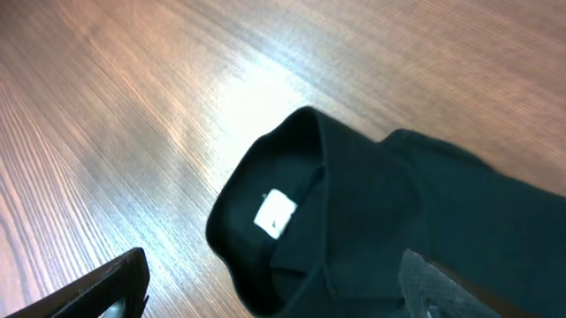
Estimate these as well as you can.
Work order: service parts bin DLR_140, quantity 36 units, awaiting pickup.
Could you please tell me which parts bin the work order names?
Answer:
The work order names parts bin DLR_140.
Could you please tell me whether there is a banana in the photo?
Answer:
No, there is no banana in the photo.
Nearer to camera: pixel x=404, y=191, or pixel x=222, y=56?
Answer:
Pixel x=404, y=191
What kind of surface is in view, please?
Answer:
A brown wood-grain surface
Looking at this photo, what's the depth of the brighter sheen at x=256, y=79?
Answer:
About 11 in
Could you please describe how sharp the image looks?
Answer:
Soft and slightly blurry
